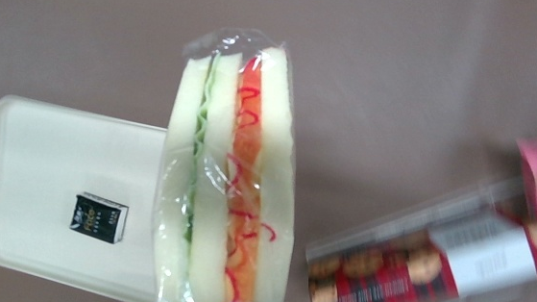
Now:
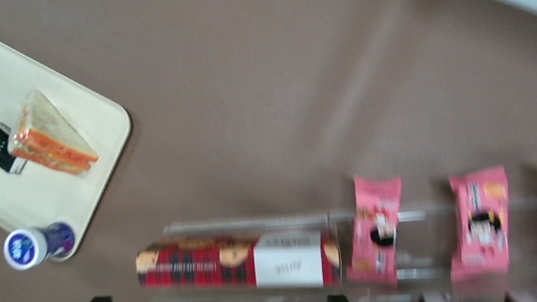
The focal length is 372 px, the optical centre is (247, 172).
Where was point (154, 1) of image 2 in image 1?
[219, 15]
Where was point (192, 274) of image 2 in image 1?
[382, 301]
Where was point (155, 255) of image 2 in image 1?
[333, 290]
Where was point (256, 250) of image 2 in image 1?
[448, 256]
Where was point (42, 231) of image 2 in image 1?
hidden
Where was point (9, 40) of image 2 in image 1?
[66, 103]
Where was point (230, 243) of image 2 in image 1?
[409, 254]
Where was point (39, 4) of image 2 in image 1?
[89, 54]
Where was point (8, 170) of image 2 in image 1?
[111, 241]
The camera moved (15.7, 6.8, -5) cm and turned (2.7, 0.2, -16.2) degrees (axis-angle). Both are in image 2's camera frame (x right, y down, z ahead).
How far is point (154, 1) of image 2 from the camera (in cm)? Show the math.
Match in image 1: (219, 15)
Lens distortion: small
Without the rotation = (219, 15) rotated by (-2.7, -0.2, 16.2) degrees = (260, 33)
Shift in x = 260 - 154 = 106 px
Pixels from centre = 260 - 247 = 13 px
Depth = (focal length * move right - pixels from centre * move ahead) / shift = (372 * 15.7 - 13 * (-5)) / 106 = (5840.4 - (-65)) / 106 = 5905.4 / 106 = 55.7 cm
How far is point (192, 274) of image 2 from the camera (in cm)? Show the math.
Match in image 1: (382, 301)
Lens distortion: small
Without the rotation = (382, 301) rotated by (-2.7, -0.2, 16.2) degrees = (339, 354)
Shift in x = 339 - 192 = 147 px
Pixels from centre = 339 - 247 = 92 px
Depth = (focal length * move right - pixels from centre * move ahead) / shift = (372 * 15.7 - 92 * (-5)) / 147 = (5840.4 - (-460)) / 147 = 6300.4 / 147 = 42.9 cm
